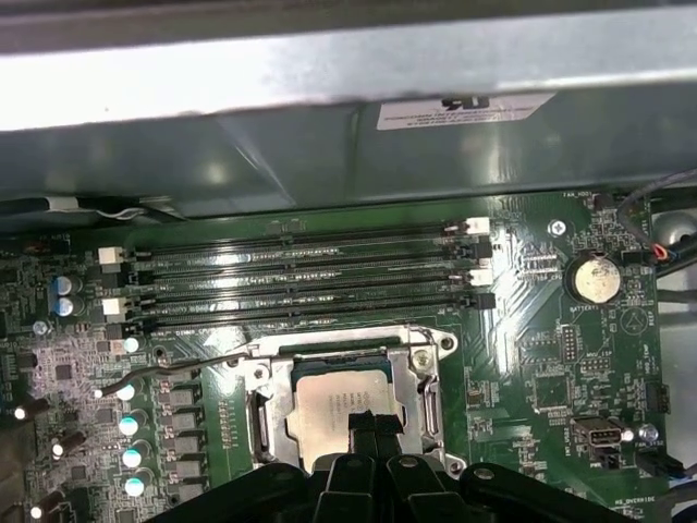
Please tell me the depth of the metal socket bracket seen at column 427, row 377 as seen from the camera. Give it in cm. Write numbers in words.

nineteen centimetres

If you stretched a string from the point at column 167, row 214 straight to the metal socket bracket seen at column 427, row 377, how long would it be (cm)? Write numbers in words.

thirteen centimetres

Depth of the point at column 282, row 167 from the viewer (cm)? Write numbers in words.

eleven centimetres

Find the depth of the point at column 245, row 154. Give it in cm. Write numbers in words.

ten centimetres

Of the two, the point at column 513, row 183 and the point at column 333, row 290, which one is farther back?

the point at column 333, row 290

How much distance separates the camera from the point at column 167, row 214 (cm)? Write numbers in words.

nineteen centimetres

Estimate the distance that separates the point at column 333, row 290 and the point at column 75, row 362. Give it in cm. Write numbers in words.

twelve centimetres

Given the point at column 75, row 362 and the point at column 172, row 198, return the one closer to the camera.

the point at column 172, row 198

